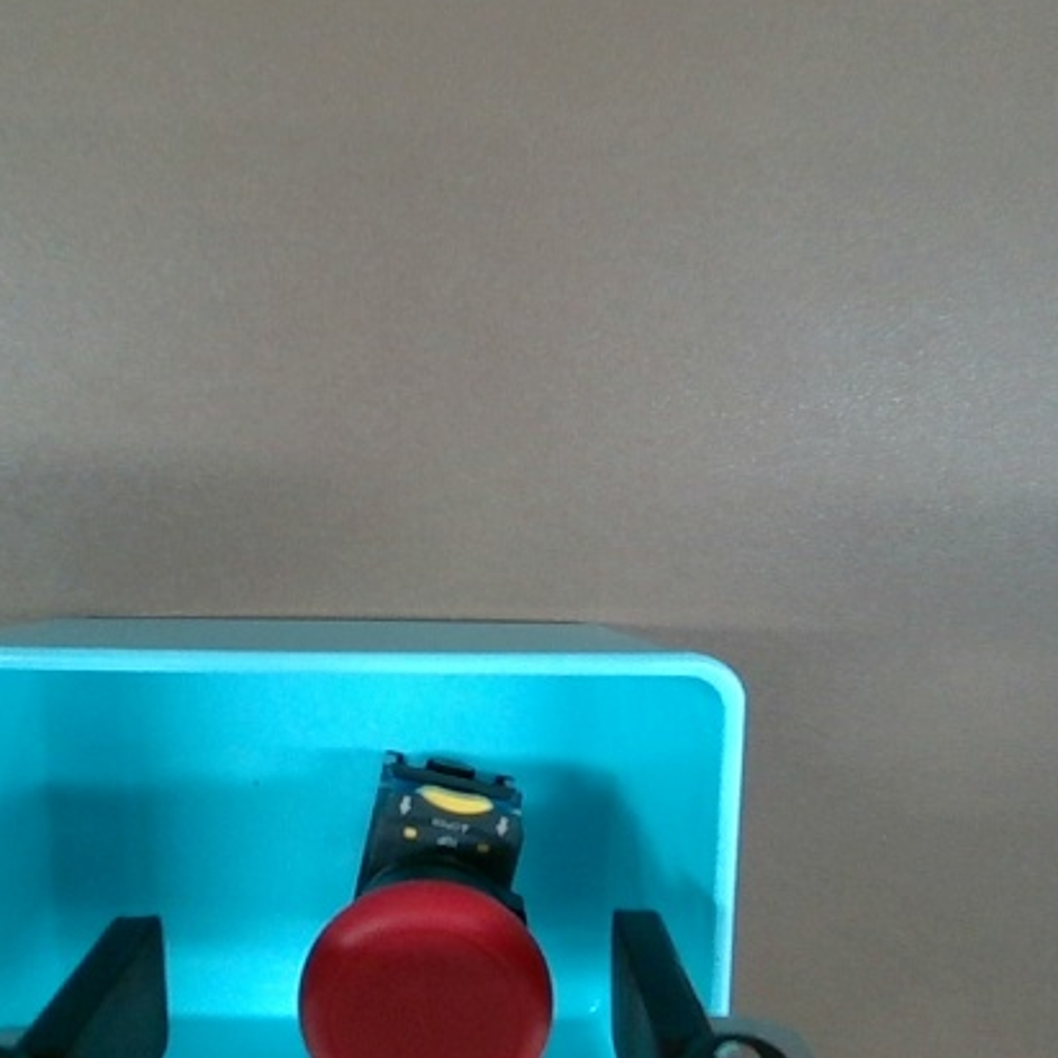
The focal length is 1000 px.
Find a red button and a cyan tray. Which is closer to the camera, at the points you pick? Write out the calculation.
Red button: at (422, 1002), depth ≈ 14.3 cm
Cyan tray: at (265, 694), depth ≈ 21.8 cm
Comparison: 14.3 < 21.8
Closer to the camera: red button
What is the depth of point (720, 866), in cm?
15.4
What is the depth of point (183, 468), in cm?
21.3
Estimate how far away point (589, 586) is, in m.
0.217
